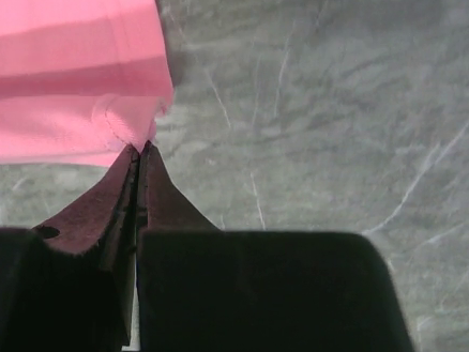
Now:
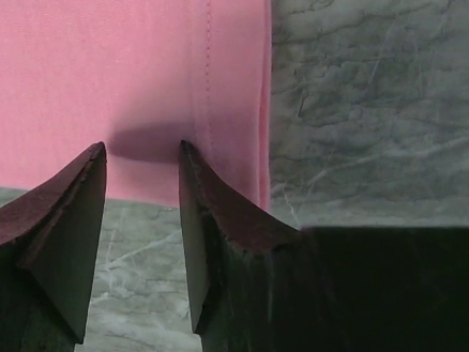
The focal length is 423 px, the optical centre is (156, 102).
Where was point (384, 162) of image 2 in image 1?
out of view
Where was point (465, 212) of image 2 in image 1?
out of view
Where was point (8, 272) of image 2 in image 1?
on the gripper
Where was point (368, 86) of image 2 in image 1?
out of view
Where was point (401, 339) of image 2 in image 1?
on the gripper
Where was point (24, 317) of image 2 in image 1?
on the gripper
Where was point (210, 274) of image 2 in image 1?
on the gripper
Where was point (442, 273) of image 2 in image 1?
on the gripper
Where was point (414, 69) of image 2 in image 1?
out of view
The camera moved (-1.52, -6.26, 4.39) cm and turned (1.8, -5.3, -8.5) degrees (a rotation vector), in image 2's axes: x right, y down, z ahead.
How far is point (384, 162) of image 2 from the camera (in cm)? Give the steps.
In image 1: out of view, so can't triangulate
Depth ≈ 13.2 cm
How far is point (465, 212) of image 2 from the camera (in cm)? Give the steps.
In image 1: out of view, so can't triangulate
Depth ≈ 13.1 cm
